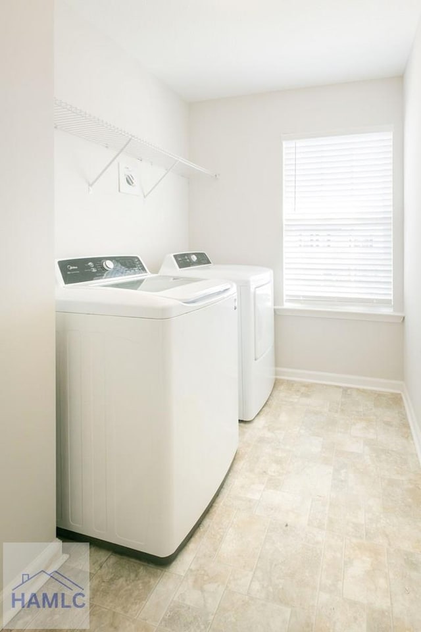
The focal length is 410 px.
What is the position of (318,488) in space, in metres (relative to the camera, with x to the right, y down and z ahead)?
(0.51, 0.81, 1.93)

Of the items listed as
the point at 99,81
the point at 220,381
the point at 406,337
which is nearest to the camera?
the point at 220,381

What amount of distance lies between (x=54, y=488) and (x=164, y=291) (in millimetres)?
827

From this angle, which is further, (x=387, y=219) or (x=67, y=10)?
(x=387, y=219)

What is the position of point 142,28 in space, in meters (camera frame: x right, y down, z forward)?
(-0.38, -1.60, 2.30)

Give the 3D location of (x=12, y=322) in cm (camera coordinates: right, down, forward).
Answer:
(-60, 2, 126)

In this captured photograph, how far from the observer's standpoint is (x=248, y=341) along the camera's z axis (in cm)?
255

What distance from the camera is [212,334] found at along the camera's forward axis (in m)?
1.73

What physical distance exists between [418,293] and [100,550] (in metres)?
2.10

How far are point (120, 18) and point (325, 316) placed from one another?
241 centimetres

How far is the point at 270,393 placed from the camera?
3.11 m

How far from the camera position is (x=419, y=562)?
57.6 inches

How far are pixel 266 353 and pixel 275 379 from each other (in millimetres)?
602

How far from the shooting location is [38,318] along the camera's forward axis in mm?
1364

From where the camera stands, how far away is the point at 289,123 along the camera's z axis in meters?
3.28

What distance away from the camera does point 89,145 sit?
230 cm

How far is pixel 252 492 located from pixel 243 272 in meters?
1.39

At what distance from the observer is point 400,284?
3.13m

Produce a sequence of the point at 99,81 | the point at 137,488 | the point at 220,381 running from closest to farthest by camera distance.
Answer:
the point at 137,488, the point at 220,381, the point at 99,81

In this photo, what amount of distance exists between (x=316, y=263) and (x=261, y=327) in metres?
0.94

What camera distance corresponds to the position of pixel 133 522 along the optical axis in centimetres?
147

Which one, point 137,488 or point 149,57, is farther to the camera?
point 149,57

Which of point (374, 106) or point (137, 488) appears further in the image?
point (374, 106)
